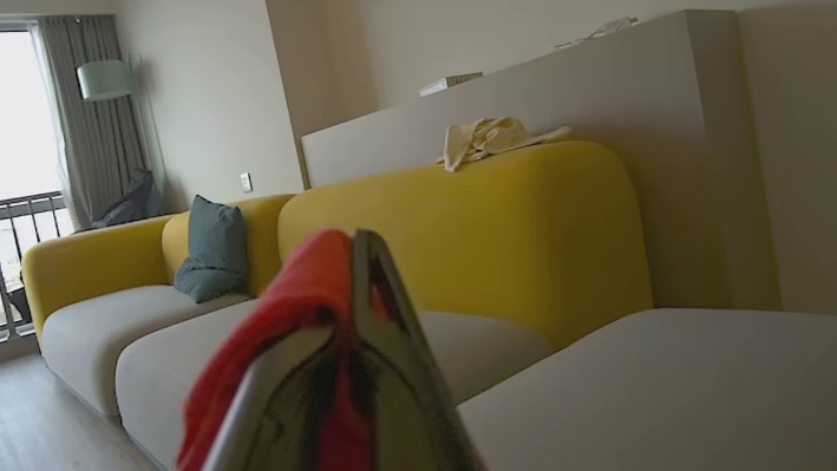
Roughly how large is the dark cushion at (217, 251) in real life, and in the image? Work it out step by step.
Physical size ≈ 31.6 cm
Edge pixels: (206, 300), (229, 206)
Size in the image = √((229 - 206)² + (300 - 206)²) = 97 px
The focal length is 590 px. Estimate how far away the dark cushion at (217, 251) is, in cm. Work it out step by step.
Depth = focal length × physical size / size in the image = 590 × 31.6 / 97 = 192.2 cm
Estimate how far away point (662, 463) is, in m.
0.55
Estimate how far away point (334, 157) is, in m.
2.03
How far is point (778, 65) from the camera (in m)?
1.20
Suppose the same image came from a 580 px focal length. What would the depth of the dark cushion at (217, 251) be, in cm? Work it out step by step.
Depth = focal length × physical size / size in the image = 580 × 31.6 / 97 = 188.9 cm
